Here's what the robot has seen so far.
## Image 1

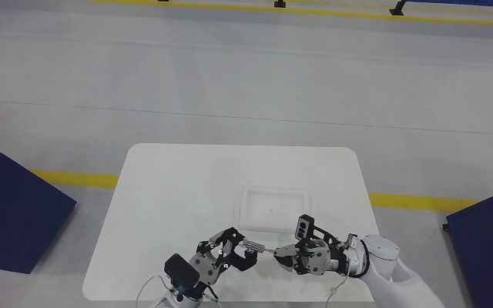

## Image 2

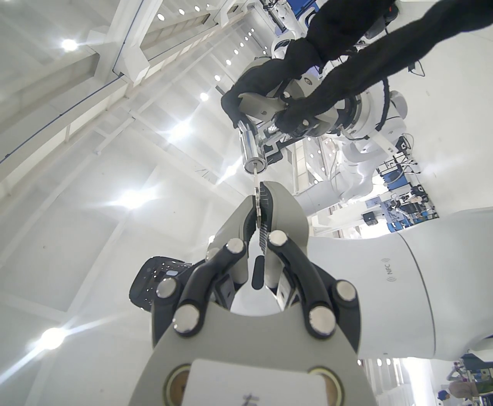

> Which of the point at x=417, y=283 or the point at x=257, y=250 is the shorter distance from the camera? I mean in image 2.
The point at x=417, y=283
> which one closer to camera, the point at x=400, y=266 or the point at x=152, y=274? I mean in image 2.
The point at x=400, y=266
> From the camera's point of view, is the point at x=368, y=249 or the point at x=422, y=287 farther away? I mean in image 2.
The point at x=368, y=249
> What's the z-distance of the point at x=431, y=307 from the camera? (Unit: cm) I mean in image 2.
25.0 cm
